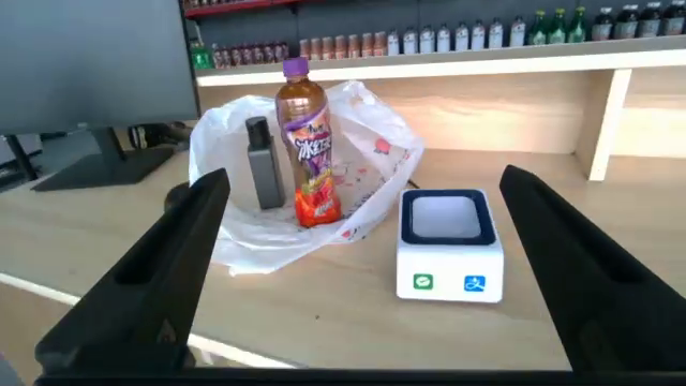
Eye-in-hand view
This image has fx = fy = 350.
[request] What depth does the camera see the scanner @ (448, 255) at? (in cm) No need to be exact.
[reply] 33 centimetres
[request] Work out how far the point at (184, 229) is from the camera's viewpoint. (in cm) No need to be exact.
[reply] 9 centimetres
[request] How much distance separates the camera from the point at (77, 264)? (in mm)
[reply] 476 millimetres
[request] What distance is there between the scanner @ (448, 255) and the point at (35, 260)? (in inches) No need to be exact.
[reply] 22 inches
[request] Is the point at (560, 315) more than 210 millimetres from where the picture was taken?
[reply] no
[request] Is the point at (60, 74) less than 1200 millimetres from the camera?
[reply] yes
